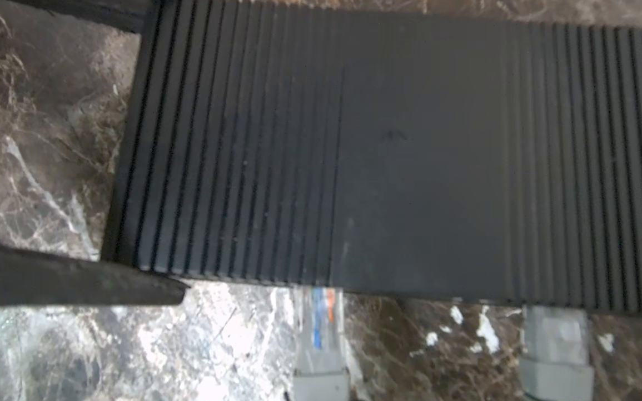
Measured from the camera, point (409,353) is twelve centimetres away.
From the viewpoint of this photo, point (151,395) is thirteen centimetres away.
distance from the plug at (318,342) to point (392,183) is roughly four centimetres
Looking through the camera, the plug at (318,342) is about nine centimetres away.
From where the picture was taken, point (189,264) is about eight centimetres away.
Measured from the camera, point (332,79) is nine centimetres away.
